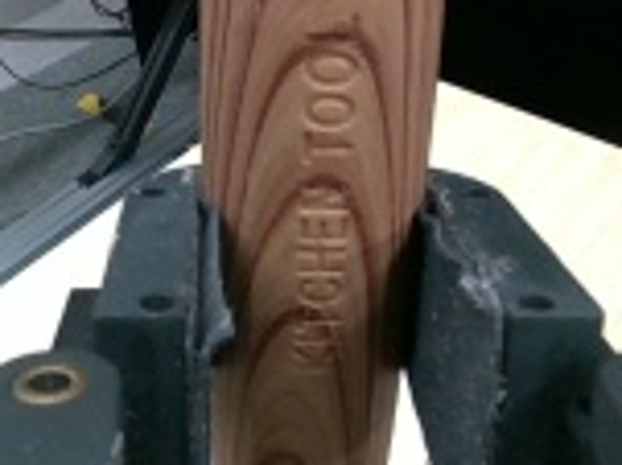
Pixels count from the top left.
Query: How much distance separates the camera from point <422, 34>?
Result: 0.089 meters
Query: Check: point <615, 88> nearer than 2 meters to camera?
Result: Yes
